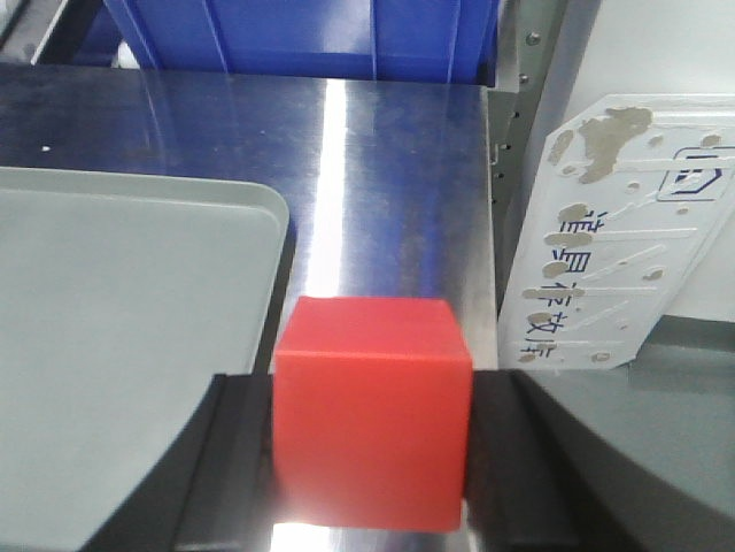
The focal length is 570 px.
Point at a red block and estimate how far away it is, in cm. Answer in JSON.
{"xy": [373, 382], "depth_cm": 9.4}
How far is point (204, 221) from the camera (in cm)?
39.3
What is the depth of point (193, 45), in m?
0.498
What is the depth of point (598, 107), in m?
0.748
